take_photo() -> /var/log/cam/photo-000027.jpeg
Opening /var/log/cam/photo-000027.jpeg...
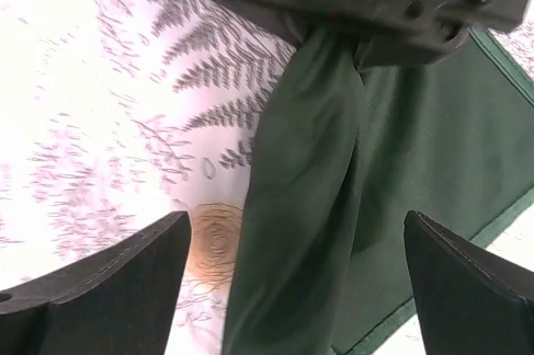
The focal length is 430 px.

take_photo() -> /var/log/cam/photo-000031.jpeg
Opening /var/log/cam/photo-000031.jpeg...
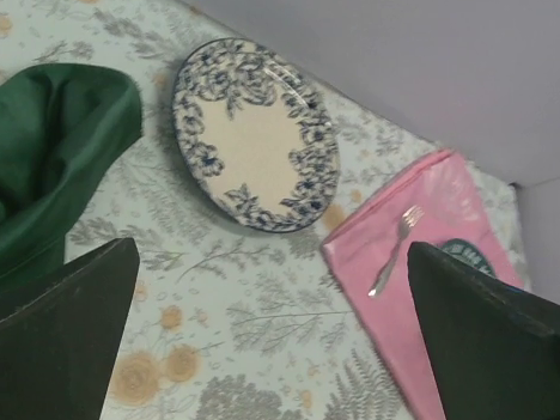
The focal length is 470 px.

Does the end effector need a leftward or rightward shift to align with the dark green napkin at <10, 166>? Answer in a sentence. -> To reach the dark green napkin at <10, 166>, the hand has to go left.
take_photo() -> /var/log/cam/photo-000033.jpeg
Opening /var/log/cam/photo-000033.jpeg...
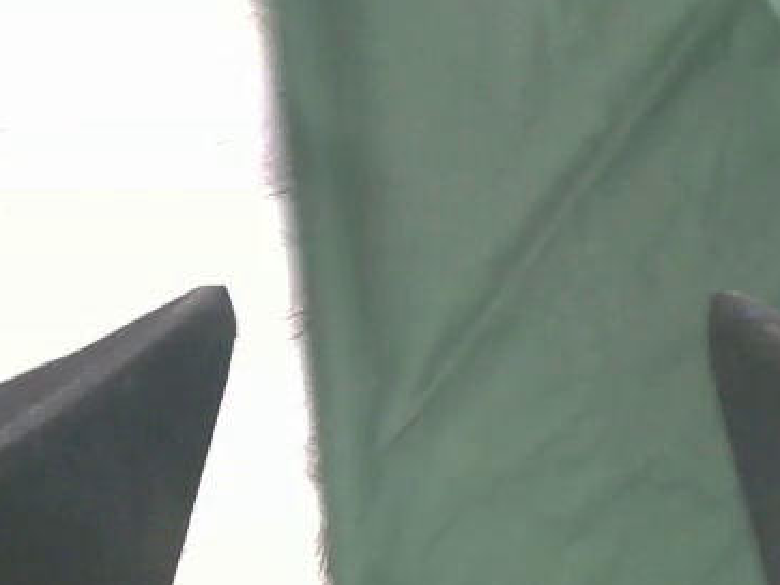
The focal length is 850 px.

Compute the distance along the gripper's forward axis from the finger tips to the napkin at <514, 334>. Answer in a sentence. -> The gripper's remaining advance to be level with the napkin at <514, 334> is 6.1 cm.
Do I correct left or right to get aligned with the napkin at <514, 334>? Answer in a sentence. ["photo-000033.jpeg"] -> To bring the tool in line with the napkin at <514, 334>, nudge it right.
